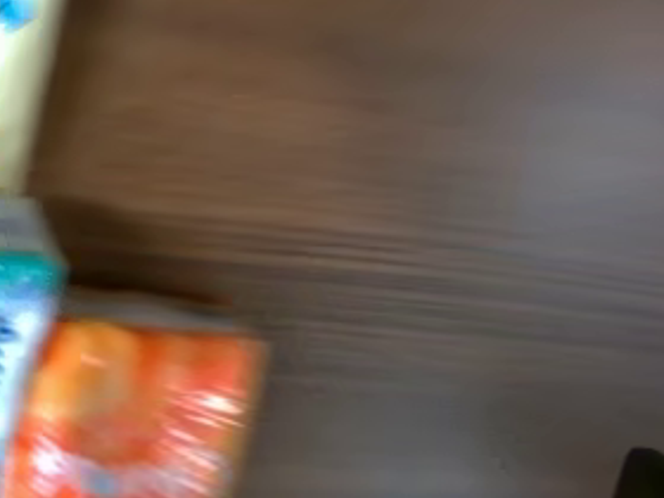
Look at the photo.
How much distance separates the camera from point (468, 428)? Use cm.
22.6 cm
How far is point (366, 209) from me, looking through this camera? Use cm.
19.1 cm
What's the range from the camera to point (420, 88)? Use cm.
18.4 cm
Compare the depth of point (188, 150) and point (62, 378); which is closer to the camera?
point (62, 378)
